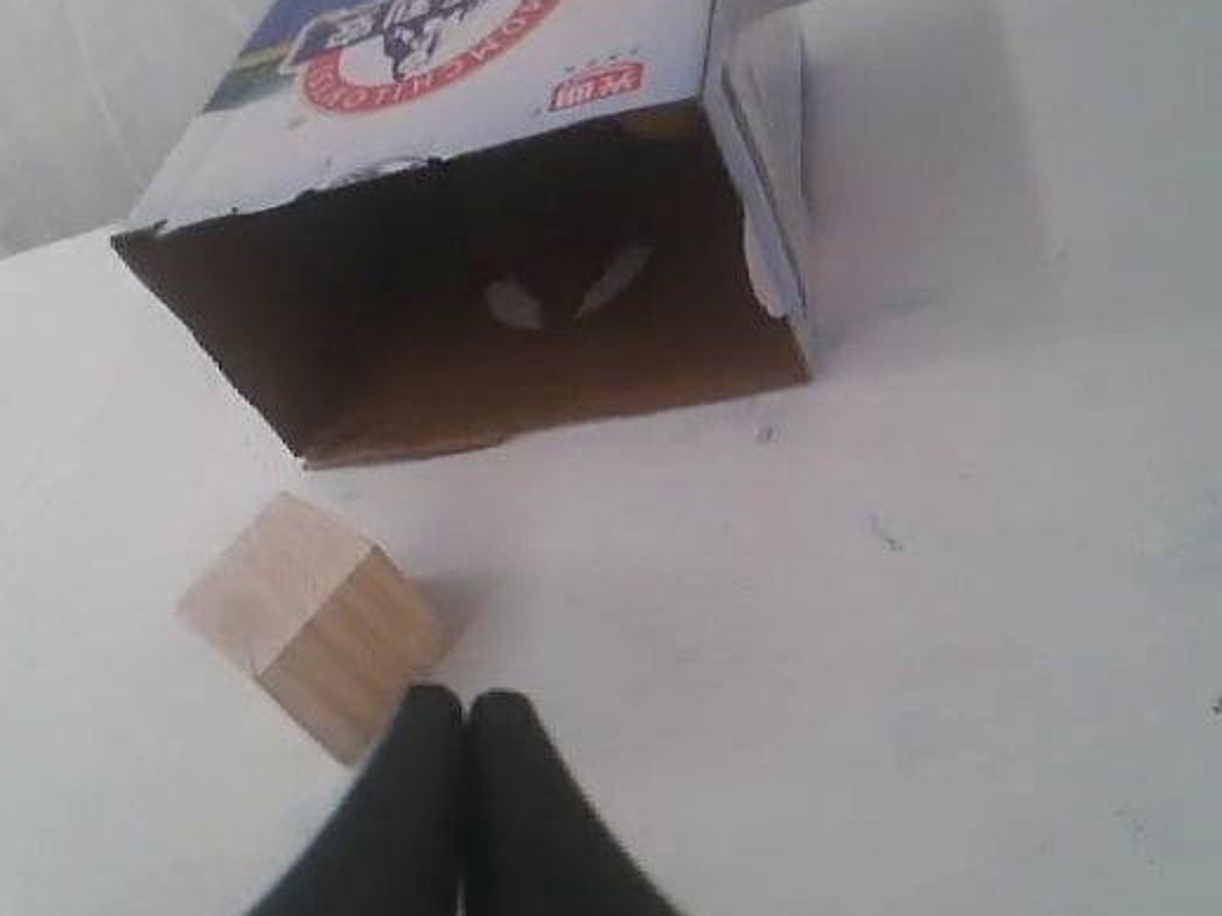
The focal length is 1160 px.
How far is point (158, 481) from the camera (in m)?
0.585
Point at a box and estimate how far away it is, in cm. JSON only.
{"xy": [481, 201], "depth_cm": 61.5}
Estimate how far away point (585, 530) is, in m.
0.437
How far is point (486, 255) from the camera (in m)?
0.581
